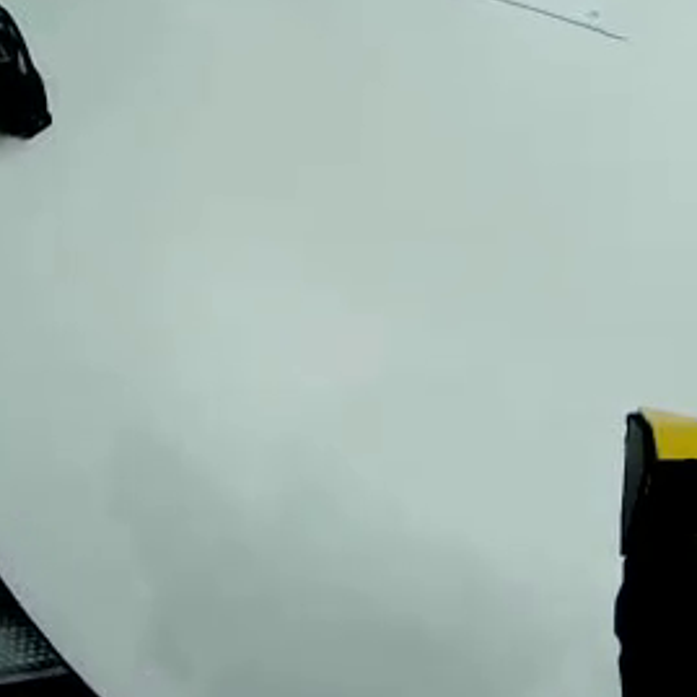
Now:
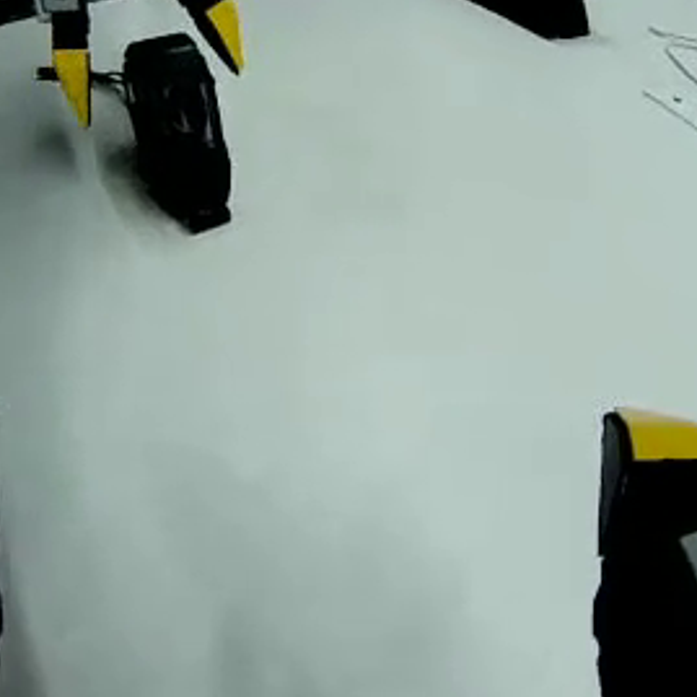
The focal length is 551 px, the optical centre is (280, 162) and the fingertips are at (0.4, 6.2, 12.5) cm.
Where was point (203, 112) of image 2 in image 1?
[15, 44]
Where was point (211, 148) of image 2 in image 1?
[25, 74]
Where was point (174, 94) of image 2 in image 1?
out of view
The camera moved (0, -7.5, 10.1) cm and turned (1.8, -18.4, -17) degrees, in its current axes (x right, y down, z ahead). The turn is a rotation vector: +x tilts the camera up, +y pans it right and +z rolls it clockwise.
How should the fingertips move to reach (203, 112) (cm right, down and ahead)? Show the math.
Match in image 1: (15, 44)
Lens distortion: too large to triangulate
Depth ≈ 29.4 cm
Right of the camera = (x − centre x) × depth ÷ focal length = (203 − 280) × 29.4 ÷ 551 = -4.1 cm
Down from the camera = (y − centre y) × depth ÷ focal length = (112 − 162) × 29.4 ÷ 551 = -2.7 cm
From the fingertips = (right, down, depth) − fingertips = (-4.1, -2.7, 29.4) − (0.4, 6.2, 12.5) = (-4.5, -8.9, 16.9) cm
Between the fingers? no
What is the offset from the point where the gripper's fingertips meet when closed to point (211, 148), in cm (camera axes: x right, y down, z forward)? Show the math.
Match in image 1: (25, 74)
Lens distortion: too large to triangulate
Depth ≈ 29.7 cm
Right of the camera = (x − centre x) × depth ÷ focal length = (211 − 280) × 29.7 ÷ 551 = -3.7 cm
Down from the camera = (y − centre y) × depth ÷ focal length = (148 − 162) × 29.7 ÷ 551 = -0.8 cm
From the fingertips = (right, down, depth) − fingertips = (-3.7, -0.8, 29.7) − (0.4, 6.2, 12.5) = (-4.1, -7.0, 17.2) cm
Between the fingers? no
